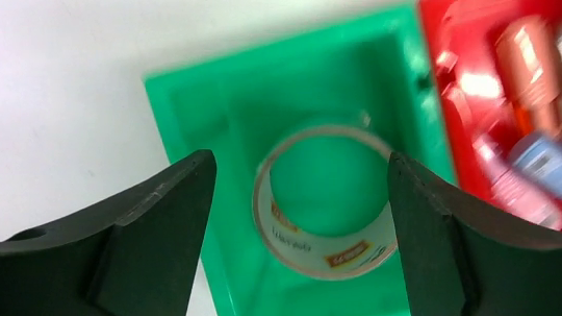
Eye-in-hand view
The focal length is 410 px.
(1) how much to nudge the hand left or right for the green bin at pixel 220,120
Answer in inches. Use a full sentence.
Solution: Taken left-right from the claw, the green bin at pixel 220,120 is located 1.9in to the left.
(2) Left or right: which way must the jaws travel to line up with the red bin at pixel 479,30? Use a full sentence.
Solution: In the photo, the red bin at pixel 479,30 is found to the right of the gripper.
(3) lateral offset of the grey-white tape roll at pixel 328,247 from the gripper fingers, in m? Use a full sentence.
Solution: The arm's lateral step to align the jaws with the grey-white tape roll at pixel 328,247 is 0.014m to the right.
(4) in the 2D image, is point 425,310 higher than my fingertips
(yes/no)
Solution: No.
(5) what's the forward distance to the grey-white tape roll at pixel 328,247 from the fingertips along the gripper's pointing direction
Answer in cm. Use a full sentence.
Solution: For the fingertips to be even with the grey-white tape roll at pixel 328,247, the arm must advance 1.1cm.
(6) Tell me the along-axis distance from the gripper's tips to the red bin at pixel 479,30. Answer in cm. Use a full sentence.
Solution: Looking down the gripper's axis, the fingertips are behind the red bin at pixel 479,30 by 10.6cm.
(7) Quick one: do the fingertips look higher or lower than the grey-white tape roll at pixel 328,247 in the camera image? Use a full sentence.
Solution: The fingertips are higher in the camera image.
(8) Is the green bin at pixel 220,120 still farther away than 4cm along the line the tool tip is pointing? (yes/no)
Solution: Yes.
